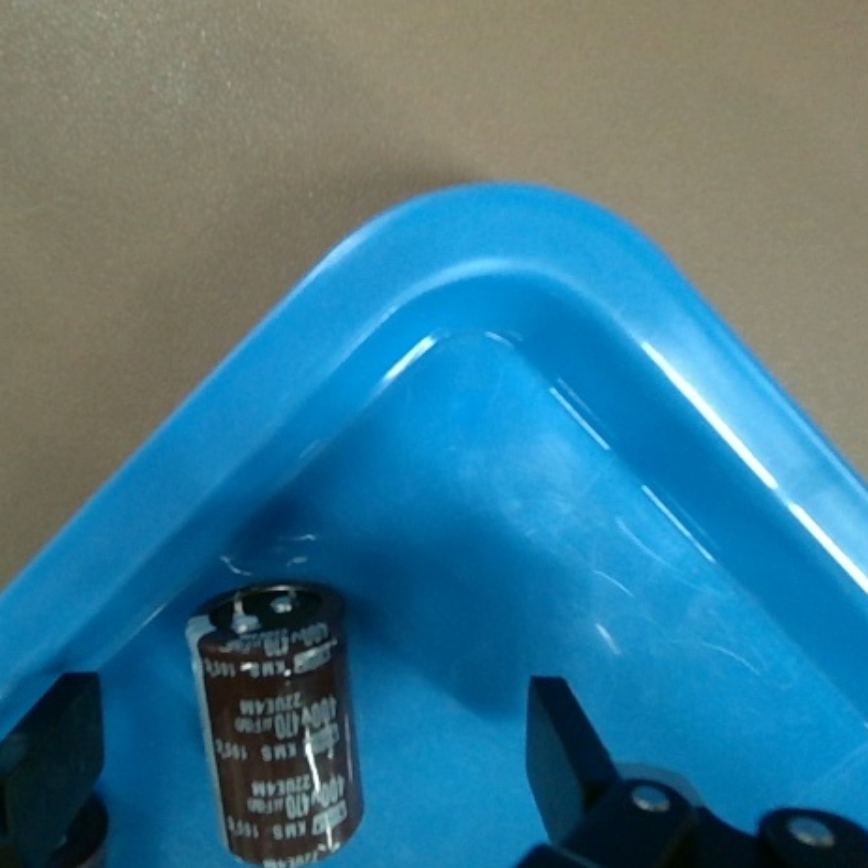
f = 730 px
To avoid the tray near (507, 229), the gripper should sidestep left.
To be in the horizontal centre of the wrist-camera image, the brown capacitor would need to be nudged to the right.
The way the brown capacitor must go, vertically in the frame, to land at the tray near (507, 229) is up.
